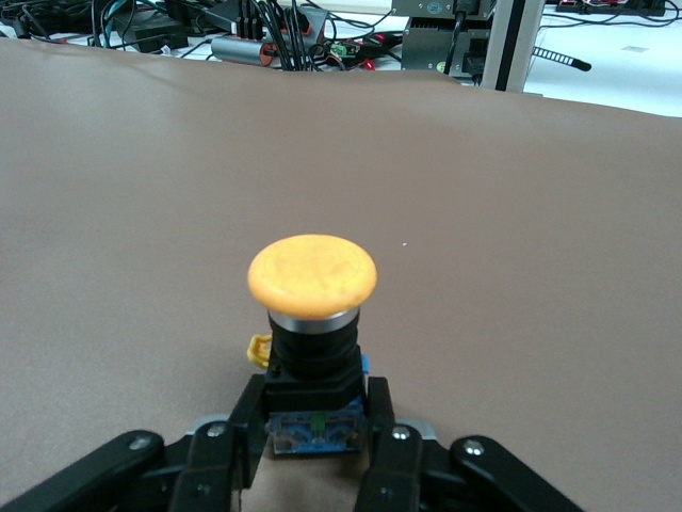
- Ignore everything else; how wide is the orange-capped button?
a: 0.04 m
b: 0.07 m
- a
